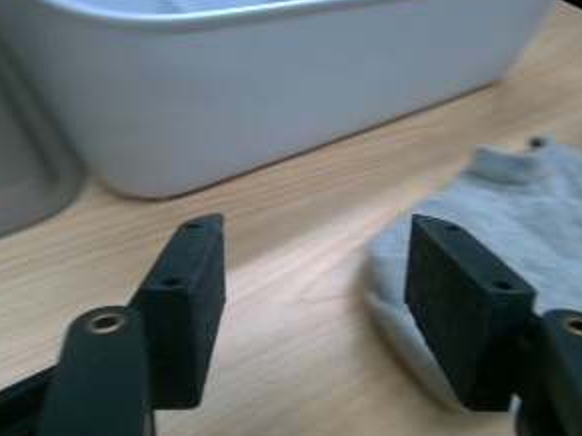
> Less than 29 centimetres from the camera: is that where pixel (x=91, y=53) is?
Yes.
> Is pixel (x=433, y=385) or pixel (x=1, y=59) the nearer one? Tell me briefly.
Pixel (x=433, y=385), by the look of it.
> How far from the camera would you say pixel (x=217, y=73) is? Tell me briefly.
14.5 centimetres, roughly.
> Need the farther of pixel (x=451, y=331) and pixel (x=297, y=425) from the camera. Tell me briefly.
Pixel (x=297, y=425) is further away.
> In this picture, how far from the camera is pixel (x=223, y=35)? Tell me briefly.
It's about 13.4 centimetres away.
